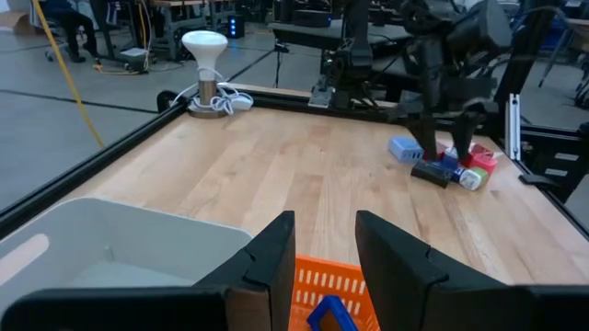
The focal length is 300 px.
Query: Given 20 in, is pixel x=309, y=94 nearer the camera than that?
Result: No.
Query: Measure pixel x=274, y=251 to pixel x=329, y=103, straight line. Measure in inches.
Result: 27.9 in.
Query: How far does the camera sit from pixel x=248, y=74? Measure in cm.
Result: 364.6 cm.
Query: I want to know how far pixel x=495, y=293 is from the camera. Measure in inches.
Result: 1.6 in.
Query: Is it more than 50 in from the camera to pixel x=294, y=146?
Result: No.
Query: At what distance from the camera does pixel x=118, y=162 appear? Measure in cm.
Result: 49.7 cm.
